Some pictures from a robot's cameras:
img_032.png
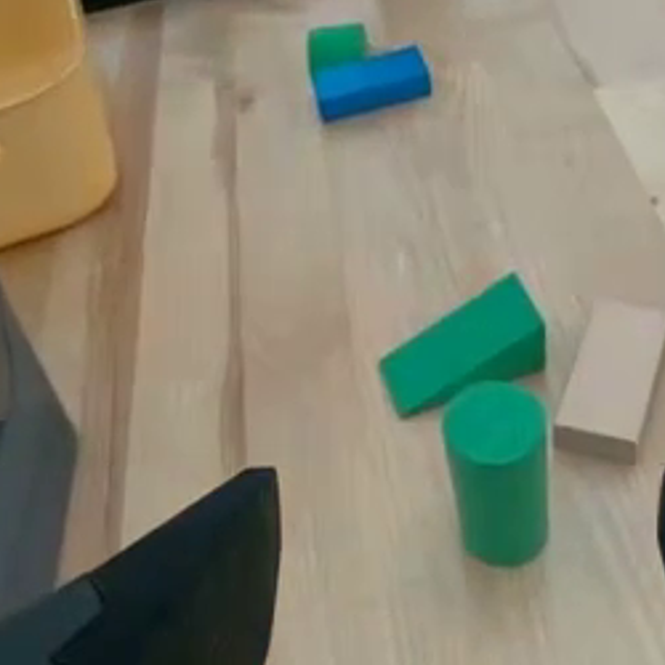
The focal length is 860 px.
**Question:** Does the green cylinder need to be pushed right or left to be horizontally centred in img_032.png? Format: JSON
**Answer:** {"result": "left"}

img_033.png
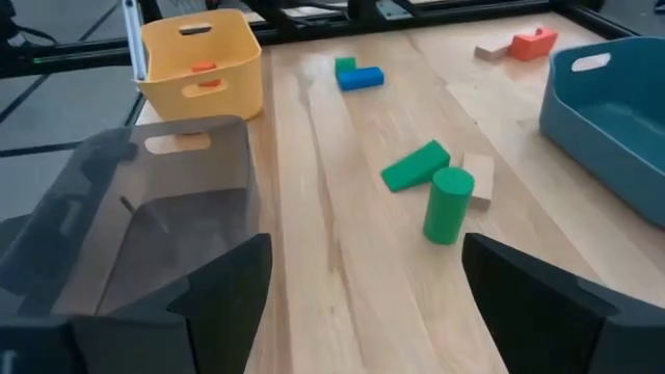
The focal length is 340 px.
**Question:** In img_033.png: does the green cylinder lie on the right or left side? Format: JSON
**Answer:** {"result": "right"}

